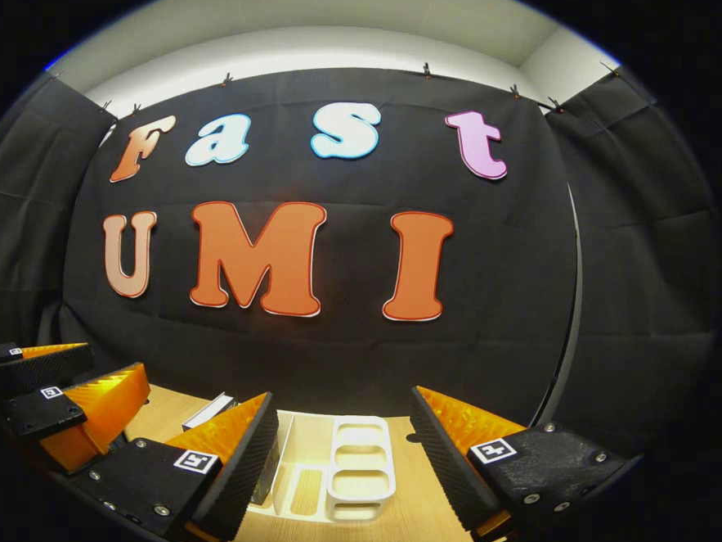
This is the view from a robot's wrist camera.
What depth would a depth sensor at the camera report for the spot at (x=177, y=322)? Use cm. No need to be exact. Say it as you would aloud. Sixty-one centimetres
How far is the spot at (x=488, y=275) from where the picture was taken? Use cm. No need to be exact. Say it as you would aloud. Sixty-five centimetres
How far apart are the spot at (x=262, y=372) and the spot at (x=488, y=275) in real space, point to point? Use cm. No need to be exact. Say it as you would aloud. Sixty-nine centimetres
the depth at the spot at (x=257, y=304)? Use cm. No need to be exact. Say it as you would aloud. Sixty-two centimetres
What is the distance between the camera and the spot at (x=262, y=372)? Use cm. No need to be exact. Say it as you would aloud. Sixty-four centimetres
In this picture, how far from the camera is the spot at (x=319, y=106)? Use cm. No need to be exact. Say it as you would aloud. Sixty-four centimetres
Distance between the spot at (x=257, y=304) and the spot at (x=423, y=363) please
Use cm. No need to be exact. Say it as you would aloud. Forty-seven centimetres
